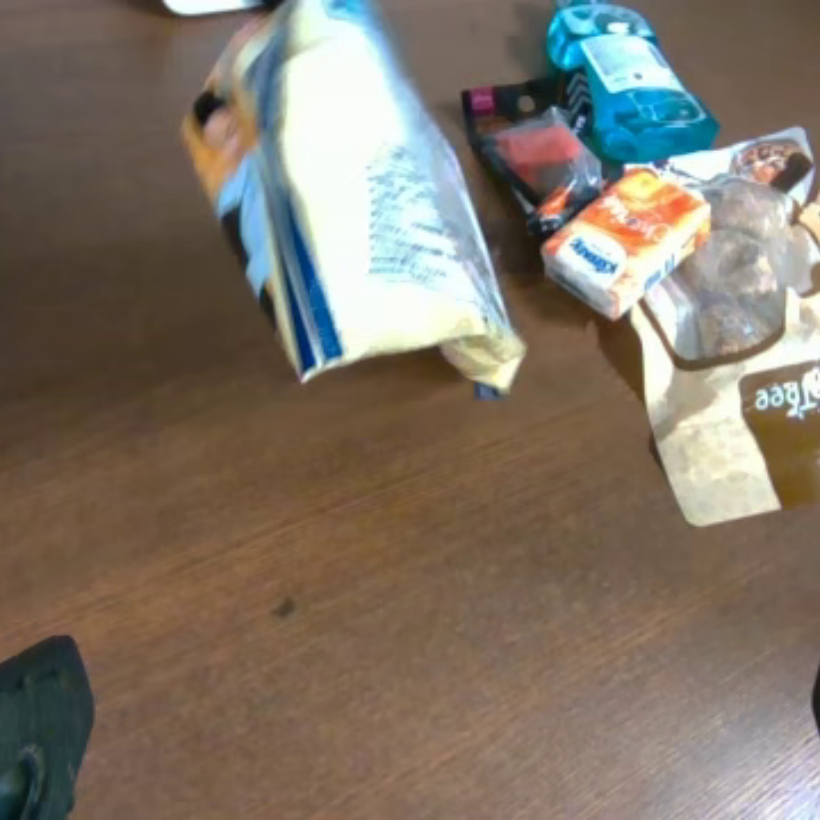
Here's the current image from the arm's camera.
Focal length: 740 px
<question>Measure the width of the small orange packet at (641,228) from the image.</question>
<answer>about 5.4 centimeters</answer>
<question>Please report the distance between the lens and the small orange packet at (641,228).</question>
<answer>about 37.6 centimeters</answer>
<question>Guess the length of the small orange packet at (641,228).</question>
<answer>about 7.8 centimeters</answer>
